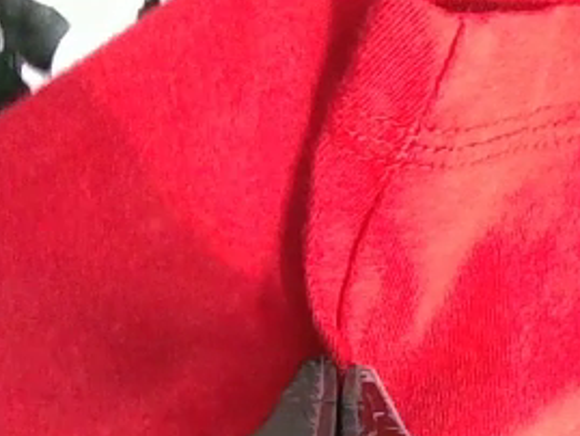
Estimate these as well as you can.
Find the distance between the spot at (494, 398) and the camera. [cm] 15.3 cm
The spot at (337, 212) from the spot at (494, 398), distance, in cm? 4.8 cm
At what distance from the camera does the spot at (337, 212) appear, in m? 0.139 m
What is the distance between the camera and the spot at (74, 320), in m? 0.135 m
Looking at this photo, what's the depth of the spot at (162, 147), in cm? 13.2 cm
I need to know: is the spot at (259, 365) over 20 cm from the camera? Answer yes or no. No
